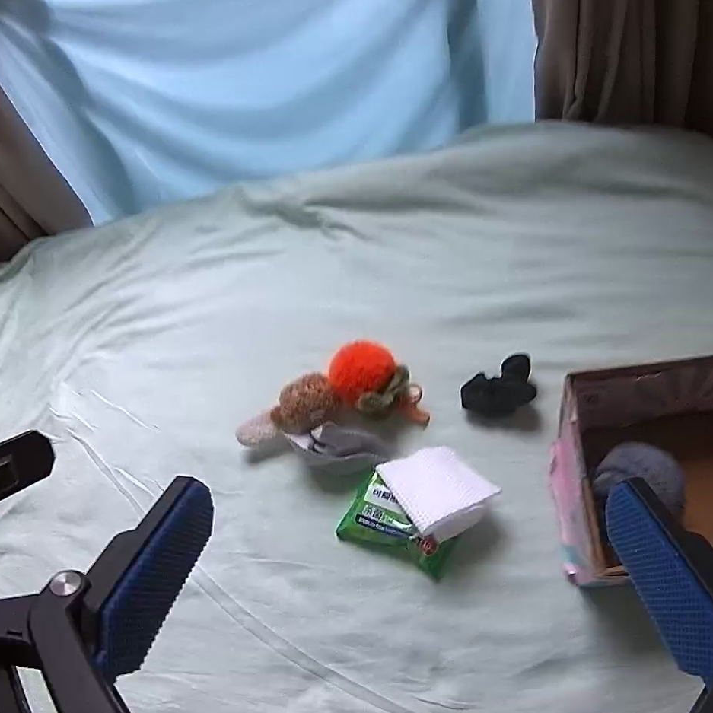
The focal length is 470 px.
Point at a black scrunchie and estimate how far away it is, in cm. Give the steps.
Pixel: (498, 395)
Opposite edges: (465, 411), (529, 374)
Size in pixels = √((529 − 465)² + (411 − 374)²) = 74 px
Actual size ≈ 7.7 cm
Distance from the camera = focal length × actual size ÷ size in pixels = 470 × 7.7 ÷ 74 = 48.9 cm
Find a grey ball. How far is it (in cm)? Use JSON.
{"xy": [638, 466], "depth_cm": 34.2}
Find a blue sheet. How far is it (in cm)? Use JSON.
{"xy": [269, 58], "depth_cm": 81.4}
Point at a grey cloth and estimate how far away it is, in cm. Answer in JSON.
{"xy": [339, 448], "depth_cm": 44.9}
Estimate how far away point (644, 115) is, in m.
0.74
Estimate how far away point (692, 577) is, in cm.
7.0
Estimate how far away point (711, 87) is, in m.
0.68
